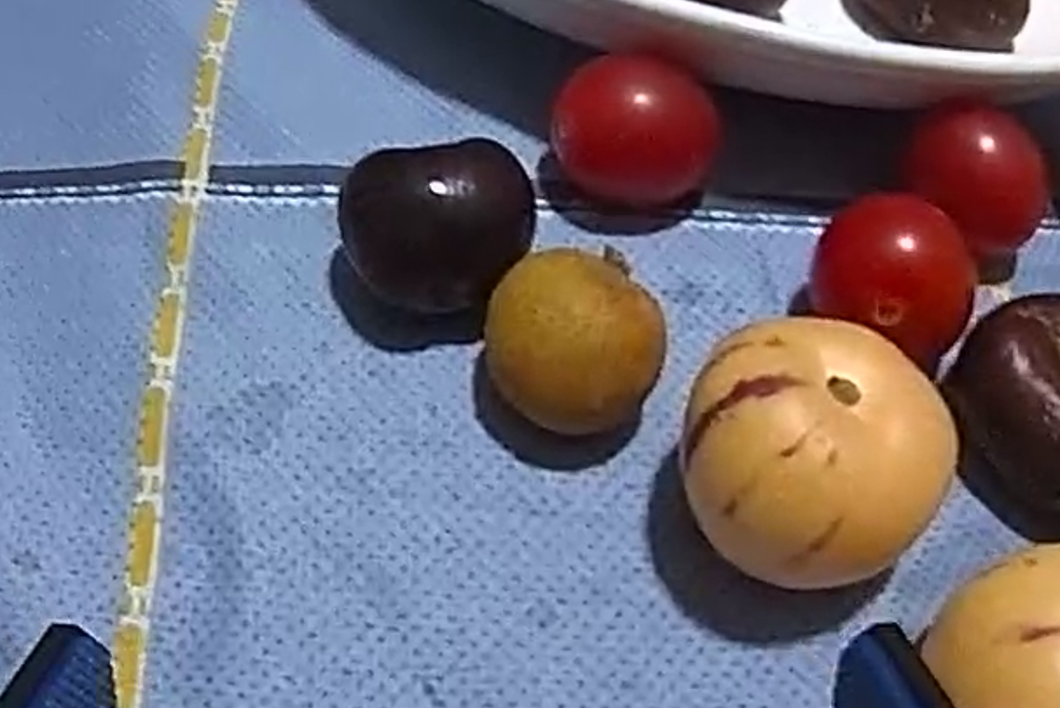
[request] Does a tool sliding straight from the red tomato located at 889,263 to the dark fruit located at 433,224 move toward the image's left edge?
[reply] yes
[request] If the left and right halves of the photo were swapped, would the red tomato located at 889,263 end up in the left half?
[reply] yes
